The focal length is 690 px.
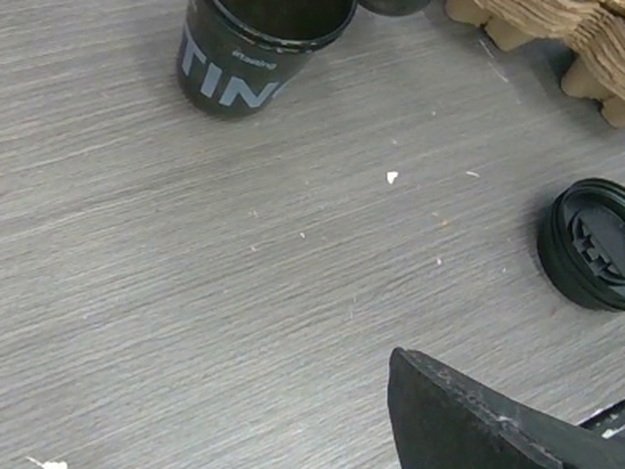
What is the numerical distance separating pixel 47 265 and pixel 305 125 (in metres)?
0.193

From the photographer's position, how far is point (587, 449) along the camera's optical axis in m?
0.094

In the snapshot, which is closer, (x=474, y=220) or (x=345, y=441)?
(x=345, y=441)

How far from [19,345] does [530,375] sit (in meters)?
0.313

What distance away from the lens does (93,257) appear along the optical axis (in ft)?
1.198

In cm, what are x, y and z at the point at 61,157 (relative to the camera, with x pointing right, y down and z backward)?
(-14.3, -4.5, -37.9)

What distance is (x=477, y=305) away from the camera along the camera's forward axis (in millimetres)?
462

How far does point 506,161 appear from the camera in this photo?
520 mm

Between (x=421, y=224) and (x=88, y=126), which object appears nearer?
(x=88, y=126)

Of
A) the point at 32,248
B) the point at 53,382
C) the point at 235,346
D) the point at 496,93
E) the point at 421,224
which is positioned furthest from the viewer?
the point at 496,93

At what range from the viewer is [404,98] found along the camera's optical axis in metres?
0.504

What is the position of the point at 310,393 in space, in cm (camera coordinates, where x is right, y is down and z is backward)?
(-0.2, 9.0, -39.0)

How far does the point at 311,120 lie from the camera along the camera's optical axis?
0.463m

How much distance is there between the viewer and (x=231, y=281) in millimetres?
395

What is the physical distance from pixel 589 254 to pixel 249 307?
0.770 feet

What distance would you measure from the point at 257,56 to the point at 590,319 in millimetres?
296

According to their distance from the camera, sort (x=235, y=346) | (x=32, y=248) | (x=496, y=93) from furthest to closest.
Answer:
(x=496, y=93) > (x=235, y=346) > (x=32, y=248)

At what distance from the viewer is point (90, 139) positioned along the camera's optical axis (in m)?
0.390

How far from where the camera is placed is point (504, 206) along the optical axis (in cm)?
50.4

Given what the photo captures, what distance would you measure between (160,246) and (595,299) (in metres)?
0.284

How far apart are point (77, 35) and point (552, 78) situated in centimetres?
36.3

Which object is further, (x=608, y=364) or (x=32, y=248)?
(x=608, y=364)

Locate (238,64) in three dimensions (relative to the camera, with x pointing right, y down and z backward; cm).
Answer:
(-4.0, -8.9, -36.7)
